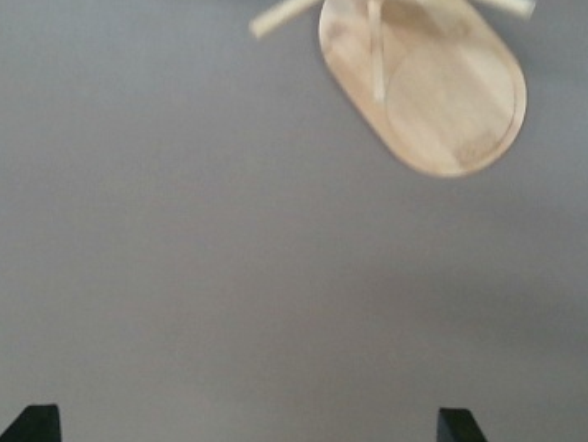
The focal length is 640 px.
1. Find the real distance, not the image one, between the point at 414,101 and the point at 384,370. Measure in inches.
about 10.6 in
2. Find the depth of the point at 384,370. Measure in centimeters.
about 65.0 cm
